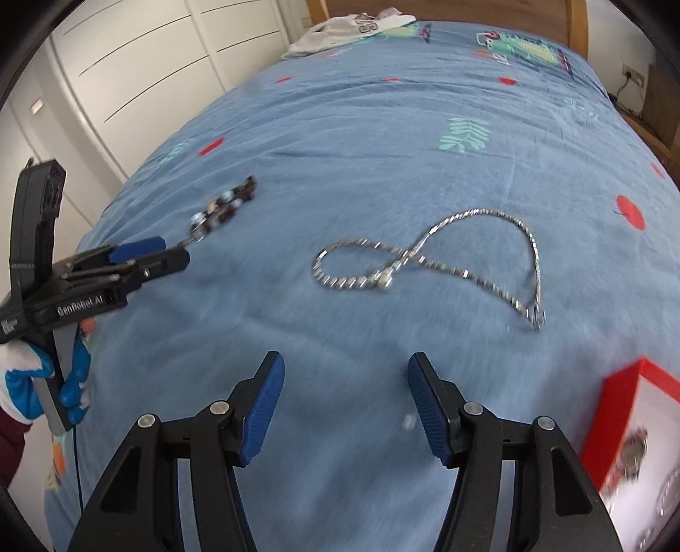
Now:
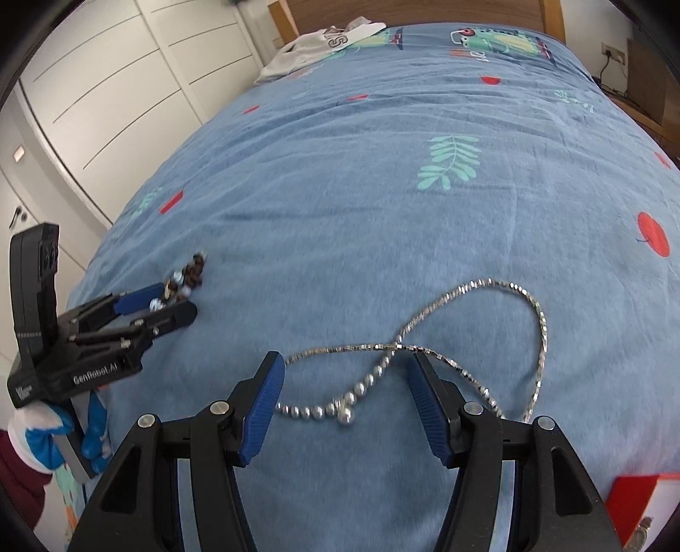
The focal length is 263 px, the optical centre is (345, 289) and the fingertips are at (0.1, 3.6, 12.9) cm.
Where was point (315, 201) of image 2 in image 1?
[359, 148]
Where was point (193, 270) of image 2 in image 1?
[243, 190]
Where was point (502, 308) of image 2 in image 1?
[501, 227]
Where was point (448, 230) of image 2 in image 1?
[462, 175]
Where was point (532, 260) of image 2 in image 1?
[524, 203]
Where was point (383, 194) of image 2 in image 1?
[413, 148]
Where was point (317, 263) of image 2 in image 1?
[363, 186]
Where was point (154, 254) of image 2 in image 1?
[196, 183]
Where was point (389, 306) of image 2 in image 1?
[418, 215]
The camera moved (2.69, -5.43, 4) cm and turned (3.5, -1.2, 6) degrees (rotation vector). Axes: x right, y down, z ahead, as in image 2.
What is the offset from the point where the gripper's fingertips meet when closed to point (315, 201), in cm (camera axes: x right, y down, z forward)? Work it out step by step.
Same point in image 1: (359, 148)
Lens distortion: noticeable, but triangulation still works here
Corrected for the turn = (359, 148) rotated by (-3.5, 1.2, -6) degrees = (350, 167)
Shift in x = 350 - 315 = 35 px
Pixels from centre = 350 - 345 = 5 px
Depth = (focal length * move right - pixels from centre * move ahead) / shift = (263 * 2.69 - 5 * 4) / 35 = (707.47 - 20) / 35 = 687.47 / 35 = 19.6 cm
Right of the camera ≈ -2.3 cm
Down from the camera ≈ -6.9 cm
From the fingertips = (right, down, depth) - fingertips = (-2.3, -6.9, 19.6) - (0.1, 3.6, 12.9) = (-2.4, -10.5, 6.7) cm
Between the fingers? no
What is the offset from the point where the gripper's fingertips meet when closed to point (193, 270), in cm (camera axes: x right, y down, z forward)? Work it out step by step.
Same point in image 1: (243, 190)
Lens distortion: too large to triangulate
Estimated depth ≈ 18.1 cm
Right of the camera ≈ -12.0 cm
Down from the camera ≈ -1.5 cm
From the fingertips = (right, down, depth) - fingertips = (-12.0, -1.5, 18.1) - (0.1, 3.6, 12.9) = (-12.1, -5.1, 5.2) cm
Between the fingers? no
